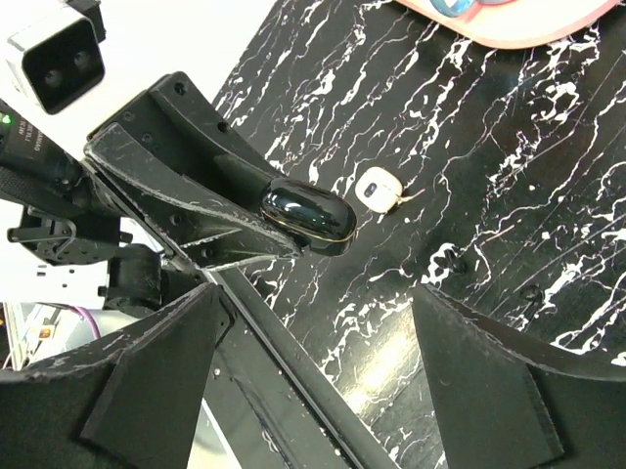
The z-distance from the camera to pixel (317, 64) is 575 millimetres.
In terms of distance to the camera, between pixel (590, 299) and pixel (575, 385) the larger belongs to pixel (590, 299).
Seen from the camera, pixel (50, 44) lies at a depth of 177 millimetres.
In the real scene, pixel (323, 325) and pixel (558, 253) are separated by 253 millimetres, point to point.
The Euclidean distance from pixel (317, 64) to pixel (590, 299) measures 466 millimetres.
